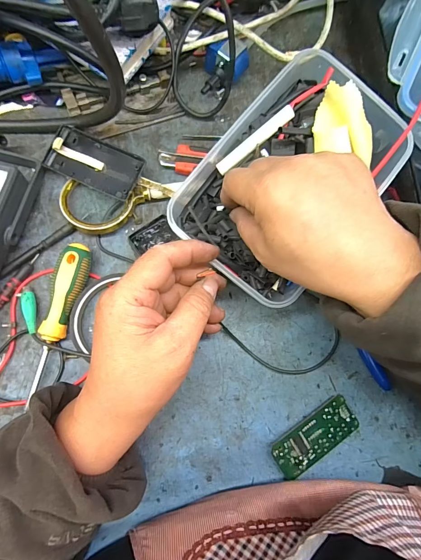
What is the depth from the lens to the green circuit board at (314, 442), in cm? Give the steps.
Edge pixels: (277, 466), (349, 408)
Physical size across the view ≈ 8.6 cm
Apparent size = √((349 - 277)² + (466 - 408)²) = 92 px
Focal length ≈ 320 px
Distance from the camera = focal length × physical size / apparent size = 320 × 8.6 / 92 = 29.9 cm
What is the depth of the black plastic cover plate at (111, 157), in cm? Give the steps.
Edge pixels: (51, 144), (136, 182)
Physical size across the view ≈ 9.1 cm
Apparent size = √((136 - 51)² + (182 - 144)²) = 93 px
Distance from the camera = focal length × physical size / apparent size = 320 × 9.1 / 93 = 31.3 cm
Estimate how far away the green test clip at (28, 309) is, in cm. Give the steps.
Edge pixels: (27, 290), (32, 335)
Physical size across the view ≈ 4.1 cm
Apparent size = √((32 - 27)² + (335 - 290)²) = 45 px
Distance from the camera = focal length × physical size / apparent size = 320 × 4.1 / 45 = 29.2 cm
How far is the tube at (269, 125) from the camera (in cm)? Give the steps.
Edge pixels: (219, 173), (332, 74)
Physical size across the view ≈ 12.9 cm
Apparent size = √((332 - 219)² + (173 - 74)²) = 150 px
Distance from the camera = focal length × physical size / apparent size = 320 × 12.9 / 150 = 27.5 cm
